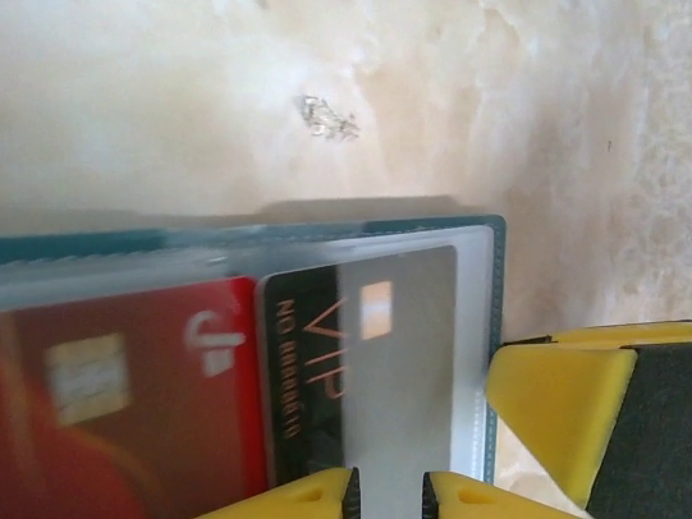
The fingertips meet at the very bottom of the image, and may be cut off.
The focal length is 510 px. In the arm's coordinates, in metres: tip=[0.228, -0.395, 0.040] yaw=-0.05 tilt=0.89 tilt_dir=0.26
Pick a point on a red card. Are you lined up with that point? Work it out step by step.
Red card: pixel (115, 422)
Spot straight below the gripper: (311, 455)
Error right in the picture ≈ -0.038 m
Error up in the picture ≈ 0.020 m
Picture right, in the arm's axes = (cos(yaw), sin(yaw)) = (cos(-0.05), sin(-0.05)) = (0.999, -0.050)
Picture up, in the arm's axes = (-sin(yaw), cos(yaw)) = (0.050, 0.999)
Move = error right · picture right + error up · picture up = -0.038 · (0.999, -0.050) + 0.020 · (0.050, 0.999) = (-0.037, 0.022) m
Target = tip + move = (0.228, -0.395) + (-0.037, 0.022) = (0.191, -0.373) m
Length of the move = √((-0.037)² + 0.022²) = 0.043 m
Lined up (within 0.02 m)? 0.043 ≥ 0.02, so no
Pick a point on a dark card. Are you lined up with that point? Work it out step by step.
Dark card: pixel (371, 371)
Spot straight below the gripper: (311, 455)
Error right in the picture ≈ 0.018 m
Error up in the picture ≈ 0.015 m
Picture right, in the arm's axes = (cos(yaw), sin(yaw)) = (cos(-0.05), sin(-0.05)) = (0.999, -0.050)
Picture up, in the arm's axes = (-sin(yaw), cos(yaw)) = (0.050, 0.999)
Move = error right · picture right + error up · picture up = 0.018 · (0.999, -0.050) + 0.015 · (0.050, 0.999) = (0.019, 0.014) m
Target = tip + move = (0.228, -0.395) + (0.019, 0.014) = (0.247, -0.381) m
Length of the move = √(0.019² + 0.014²) = 0.024 m
Lined up (within 0.02 m)? 0.024 ≥ 0.02, so no
